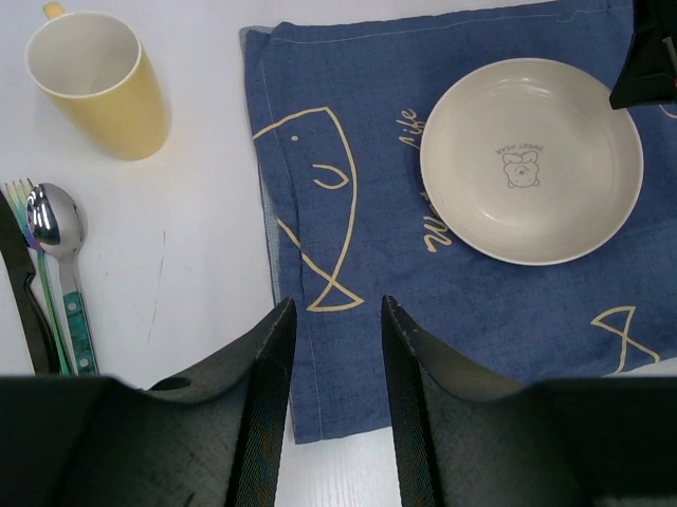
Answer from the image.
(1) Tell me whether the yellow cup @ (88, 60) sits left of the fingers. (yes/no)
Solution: yes
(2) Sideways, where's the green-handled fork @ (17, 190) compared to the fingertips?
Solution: left by 28.2 cm
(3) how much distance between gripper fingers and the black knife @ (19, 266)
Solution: about 32.3 cm
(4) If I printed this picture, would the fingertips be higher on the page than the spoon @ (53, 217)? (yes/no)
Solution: no
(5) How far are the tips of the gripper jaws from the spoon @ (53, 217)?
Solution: about 30.0 cm
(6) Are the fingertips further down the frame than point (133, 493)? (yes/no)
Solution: no
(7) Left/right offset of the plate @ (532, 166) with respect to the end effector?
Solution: right by 19.4 cm
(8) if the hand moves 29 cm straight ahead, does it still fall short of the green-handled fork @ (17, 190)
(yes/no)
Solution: no
